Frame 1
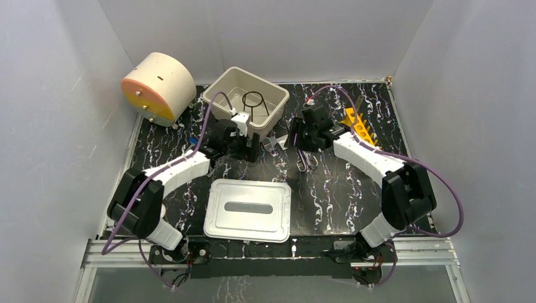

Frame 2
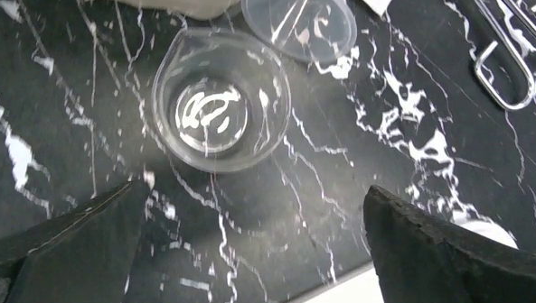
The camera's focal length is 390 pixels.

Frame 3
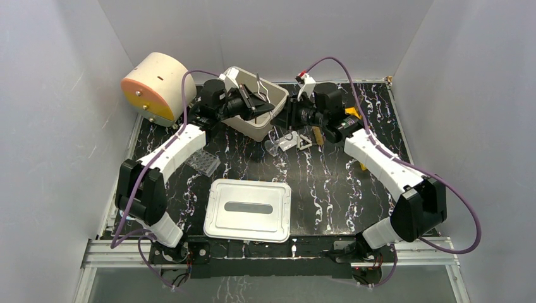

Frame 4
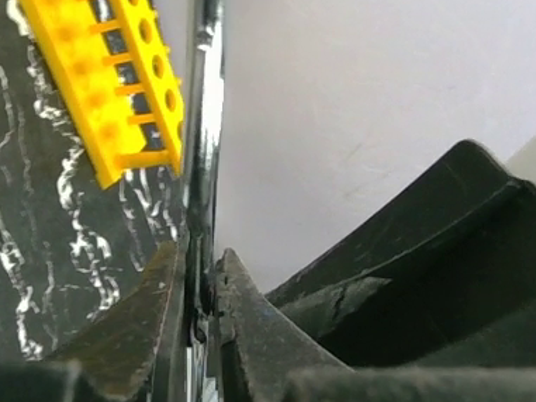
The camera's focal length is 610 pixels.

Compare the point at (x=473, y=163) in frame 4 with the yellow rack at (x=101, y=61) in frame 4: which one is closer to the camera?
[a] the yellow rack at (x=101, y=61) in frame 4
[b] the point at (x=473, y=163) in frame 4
[b]
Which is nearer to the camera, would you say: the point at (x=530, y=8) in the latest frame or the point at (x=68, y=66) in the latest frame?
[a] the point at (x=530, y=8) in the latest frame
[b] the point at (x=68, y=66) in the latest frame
[b]
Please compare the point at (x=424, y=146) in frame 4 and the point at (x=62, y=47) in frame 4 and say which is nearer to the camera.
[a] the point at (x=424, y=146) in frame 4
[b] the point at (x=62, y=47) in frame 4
[b]
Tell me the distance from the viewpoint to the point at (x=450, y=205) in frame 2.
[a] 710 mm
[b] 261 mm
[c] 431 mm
[b]
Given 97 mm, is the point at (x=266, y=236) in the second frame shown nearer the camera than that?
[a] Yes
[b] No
[b]
